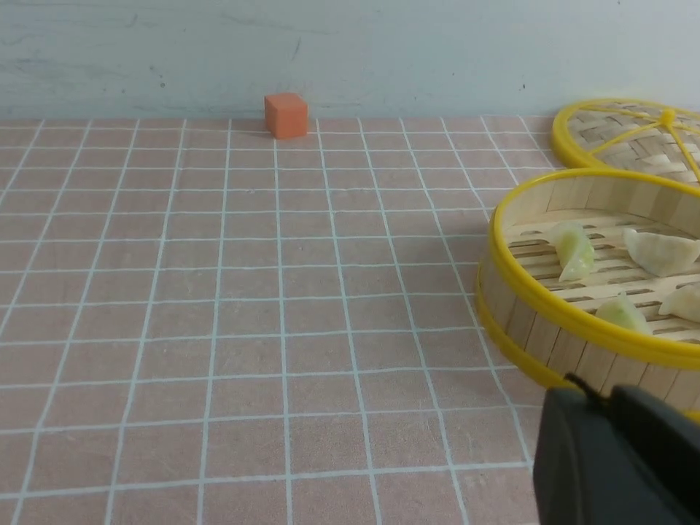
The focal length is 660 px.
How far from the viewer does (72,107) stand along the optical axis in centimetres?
71.6

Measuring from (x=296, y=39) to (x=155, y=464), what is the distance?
48.1cm

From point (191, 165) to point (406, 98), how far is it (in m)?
0.263

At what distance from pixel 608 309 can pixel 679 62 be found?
0.474 metres

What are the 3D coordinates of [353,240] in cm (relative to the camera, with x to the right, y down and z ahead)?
(0.3, -1.9, 56.4)

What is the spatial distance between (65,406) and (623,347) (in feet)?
1.116

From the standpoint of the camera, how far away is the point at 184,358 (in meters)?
0.442

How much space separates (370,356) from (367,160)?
28.3 cm

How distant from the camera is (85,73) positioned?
2.282 feet

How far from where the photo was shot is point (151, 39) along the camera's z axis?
0.681m

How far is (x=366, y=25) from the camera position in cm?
69.8

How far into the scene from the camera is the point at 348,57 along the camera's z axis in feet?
2.356

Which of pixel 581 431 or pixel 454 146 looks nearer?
pixel 581 431

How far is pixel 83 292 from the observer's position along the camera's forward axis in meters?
0.489

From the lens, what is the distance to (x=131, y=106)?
2.379 feet

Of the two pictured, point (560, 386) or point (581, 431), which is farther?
point (560, 386)

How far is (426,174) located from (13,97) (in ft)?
1.459

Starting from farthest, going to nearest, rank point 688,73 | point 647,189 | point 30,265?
point 688,73 → point 647,189 → point 30,265

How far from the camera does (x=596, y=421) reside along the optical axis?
0.101m

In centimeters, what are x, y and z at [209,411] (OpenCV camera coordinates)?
(-8.7, 9.3, 40.7)

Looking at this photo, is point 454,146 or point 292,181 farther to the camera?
point 454,146

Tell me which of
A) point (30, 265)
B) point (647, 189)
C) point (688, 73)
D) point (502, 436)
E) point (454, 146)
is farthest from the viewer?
point (688, 73)

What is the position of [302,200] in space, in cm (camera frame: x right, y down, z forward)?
(-4.4, -5.8, 61.0)
